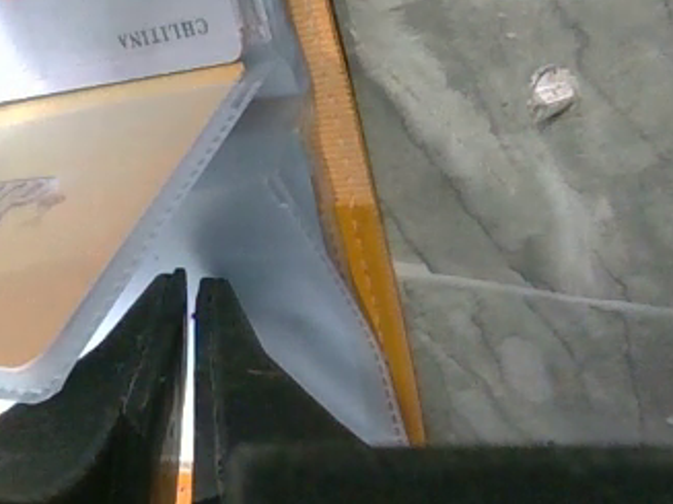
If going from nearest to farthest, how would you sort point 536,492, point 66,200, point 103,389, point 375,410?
point 536,492 → point 103,389 → point 66,200 → point 375,410

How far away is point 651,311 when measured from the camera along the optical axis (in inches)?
4.68

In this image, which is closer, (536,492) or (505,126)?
(536,492)

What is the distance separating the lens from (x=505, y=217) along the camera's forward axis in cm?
12.4

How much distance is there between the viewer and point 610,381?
0.126 m

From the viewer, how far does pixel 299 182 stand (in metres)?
0.132

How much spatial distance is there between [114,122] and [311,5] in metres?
0.033

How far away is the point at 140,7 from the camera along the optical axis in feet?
0.410

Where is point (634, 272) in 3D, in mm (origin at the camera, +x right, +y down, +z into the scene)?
(37, 2, 118)

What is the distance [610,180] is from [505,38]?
0.022 meters

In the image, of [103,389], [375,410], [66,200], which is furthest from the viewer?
[375,410]

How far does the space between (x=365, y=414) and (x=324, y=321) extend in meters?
0.017

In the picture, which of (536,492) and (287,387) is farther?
(287,387)

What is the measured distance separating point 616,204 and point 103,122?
0.235 feet

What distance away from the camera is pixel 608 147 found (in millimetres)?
113

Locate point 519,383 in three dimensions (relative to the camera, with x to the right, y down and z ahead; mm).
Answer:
(25, 18, 133)

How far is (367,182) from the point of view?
130 millimetres

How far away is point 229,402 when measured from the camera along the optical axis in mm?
90

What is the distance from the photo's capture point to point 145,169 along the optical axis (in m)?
0.114

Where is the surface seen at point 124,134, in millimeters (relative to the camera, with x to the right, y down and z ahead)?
(-30, -17, 124)
